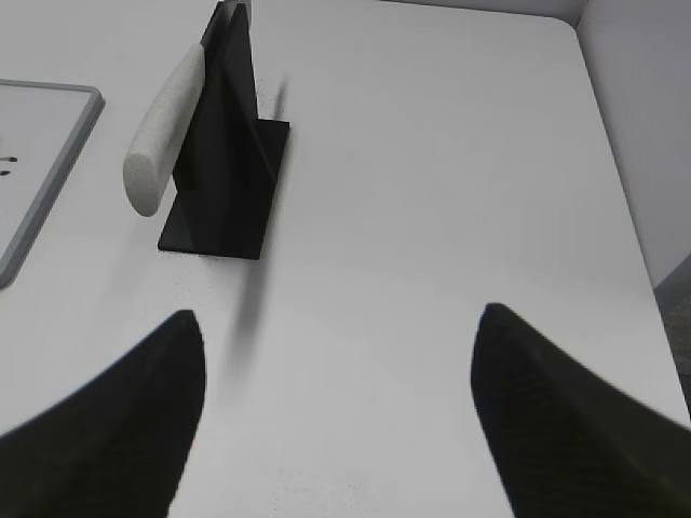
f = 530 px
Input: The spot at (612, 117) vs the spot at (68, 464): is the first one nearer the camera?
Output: nope
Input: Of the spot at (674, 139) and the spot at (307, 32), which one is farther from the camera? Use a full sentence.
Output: Of the spot at (307, 32) and the spot at (674, 139), the one with the larger depth is the spot at (307, 32).
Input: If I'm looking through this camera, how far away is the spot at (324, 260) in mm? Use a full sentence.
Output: Seen from the camera, the spot at (324, 260) lies at a depth of 410mm.
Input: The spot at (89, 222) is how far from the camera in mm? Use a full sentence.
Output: The z-distance from the camera to the spot at (89, 222) is 423mm.
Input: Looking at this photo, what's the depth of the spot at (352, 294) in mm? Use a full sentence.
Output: The camera sees the spot at (352, 294) at a depth of 393mm.
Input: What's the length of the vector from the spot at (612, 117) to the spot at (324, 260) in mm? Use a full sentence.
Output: The vector from the spot at (612, 117) to the spot at (324, 260) has a length of 325mm.
